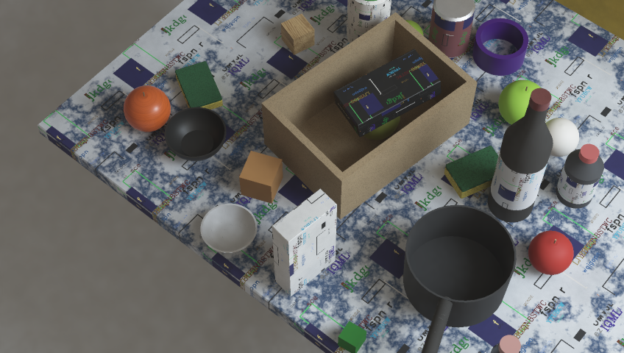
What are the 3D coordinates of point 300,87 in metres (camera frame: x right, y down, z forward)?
(-0.019, -0.149, 1.857)

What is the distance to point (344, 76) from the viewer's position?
193.5 cm

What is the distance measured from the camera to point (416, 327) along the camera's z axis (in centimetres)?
174.6

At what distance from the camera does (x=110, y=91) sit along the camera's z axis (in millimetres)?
1992

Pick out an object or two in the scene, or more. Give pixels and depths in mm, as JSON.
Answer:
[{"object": "bottle", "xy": [522, 162], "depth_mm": 1694}, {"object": "block", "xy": [261, 176], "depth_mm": 1830}]

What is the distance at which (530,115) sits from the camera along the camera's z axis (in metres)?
1.635

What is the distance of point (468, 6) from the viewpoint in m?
1.952

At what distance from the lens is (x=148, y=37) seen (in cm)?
205.8

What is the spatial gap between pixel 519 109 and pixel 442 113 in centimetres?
14.6

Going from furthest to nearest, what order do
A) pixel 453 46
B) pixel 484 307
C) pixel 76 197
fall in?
pixel 76 197 → pixel 453 46 → pixel 484 307

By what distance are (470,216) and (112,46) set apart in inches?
60.12

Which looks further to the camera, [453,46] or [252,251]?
[453,46]

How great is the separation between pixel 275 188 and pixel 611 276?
565 mm

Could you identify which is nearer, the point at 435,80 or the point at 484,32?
the point at 435,80

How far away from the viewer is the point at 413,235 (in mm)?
1750

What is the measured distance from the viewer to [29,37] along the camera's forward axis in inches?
119.12

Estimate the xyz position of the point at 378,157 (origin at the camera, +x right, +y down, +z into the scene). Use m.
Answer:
(0.107, -0.030, 1.784)

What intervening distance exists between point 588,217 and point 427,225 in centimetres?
28.5
